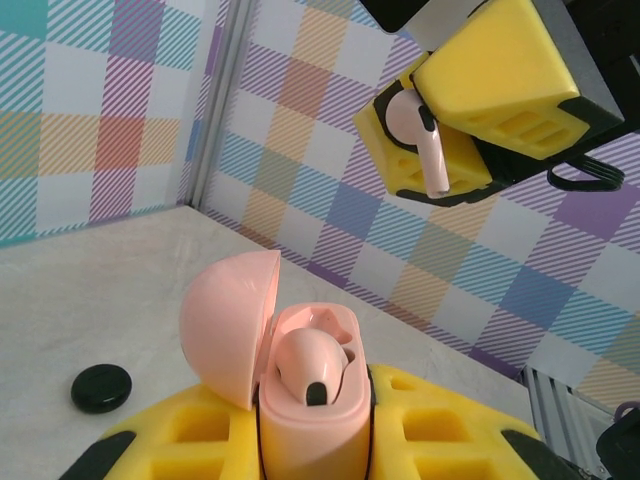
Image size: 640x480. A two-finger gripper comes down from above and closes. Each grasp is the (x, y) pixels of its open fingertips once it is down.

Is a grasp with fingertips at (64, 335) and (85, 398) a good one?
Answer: No

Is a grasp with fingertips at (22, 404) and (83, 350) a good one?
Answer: No

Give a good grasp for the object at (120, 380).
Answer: [[57, 393], [142, 393]]

